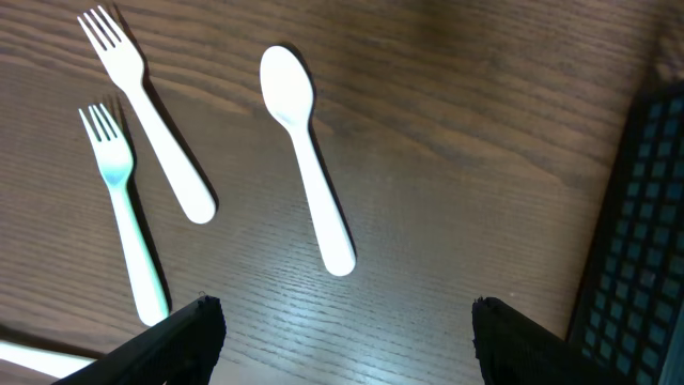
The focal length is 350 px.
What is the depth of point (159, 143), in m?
0.241
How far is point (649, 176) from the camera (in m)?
0.209
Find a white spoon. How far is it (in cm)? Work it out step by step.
Position in the image: (285, 85)
Edges: (274, 46), (340, 275)
Size in the image = √((340 - 274)² + (275 - 46)²) = 238 px
Actual size ≈ 16.2 cm
Depth = focal length × actual size / size in the image = 350 × 16.2 / 238 = 23.8 cm
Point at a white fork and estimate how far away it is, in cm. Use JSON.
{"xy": [114, 48], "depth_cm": 24.0}
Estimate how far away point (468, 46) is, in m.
0.235
